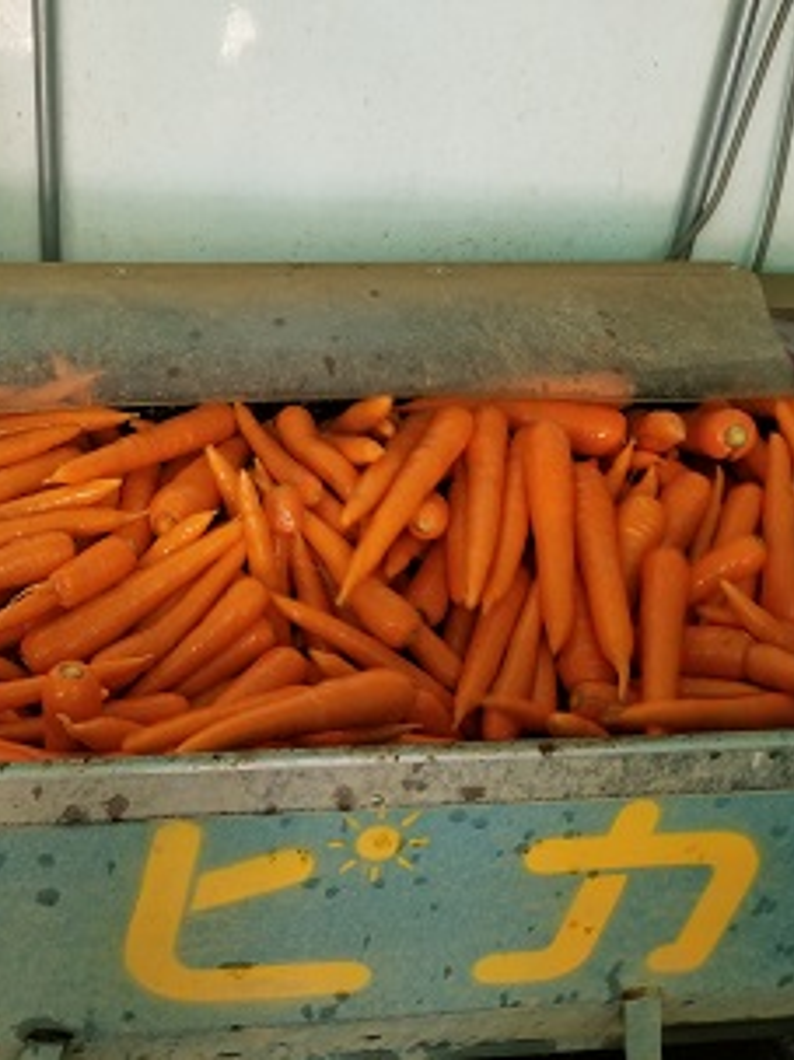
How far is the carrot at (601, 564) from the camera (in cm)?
89.5
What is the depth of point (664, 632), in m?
0.839
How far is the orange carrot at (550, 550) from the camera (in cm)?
94.1
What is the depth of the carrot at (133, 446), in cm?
89.5
